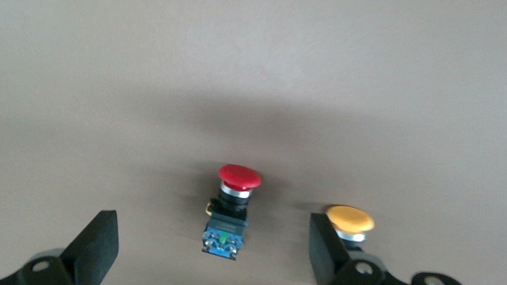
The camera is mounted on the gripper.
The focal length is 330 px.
TCP delta to the orange-capped button at (351, 221):
Right by 11.2 cm, down by 6.0 cm, forward by 11.5 cm
